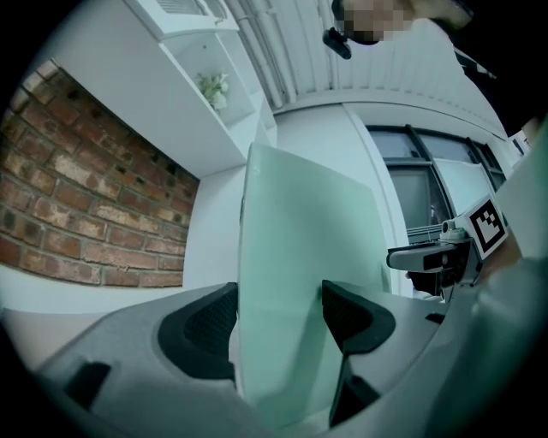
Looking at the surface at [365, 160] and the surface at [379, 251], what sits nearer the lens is the surface at [379, 251].
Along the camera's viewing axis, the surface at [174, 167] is 16 inches out.
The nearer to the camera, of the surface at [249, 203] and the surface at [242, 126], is the surface at [249, 203].
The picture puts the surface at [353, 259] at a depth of 4 inches.
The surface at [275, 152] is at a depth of 5 inches.
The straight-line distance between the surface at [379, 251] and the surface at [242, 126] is 25 inches.
